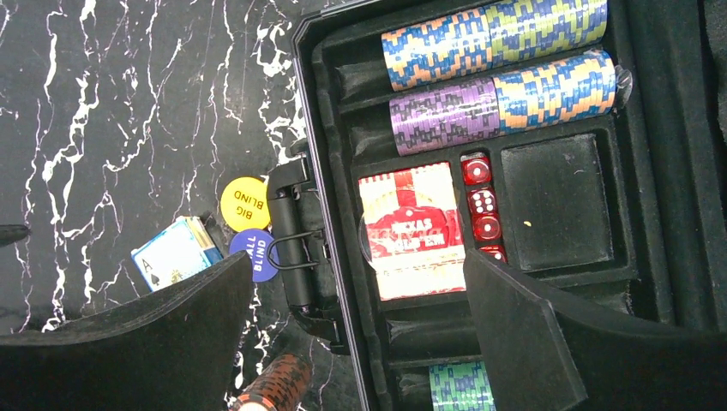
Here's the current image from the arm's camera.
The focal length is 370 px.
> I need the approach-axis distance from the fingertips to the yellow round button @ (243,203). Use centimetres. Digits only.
12.7
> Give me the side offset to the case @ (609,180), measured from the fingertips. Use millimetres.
right 174
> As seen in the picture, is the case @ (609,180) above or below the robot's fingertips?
above
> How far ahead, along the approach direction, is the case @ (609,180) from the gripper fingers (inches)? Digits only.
3.5
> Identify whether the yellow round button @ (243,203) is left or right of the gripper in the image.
left
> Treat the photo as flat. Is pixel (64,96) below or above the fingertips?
above
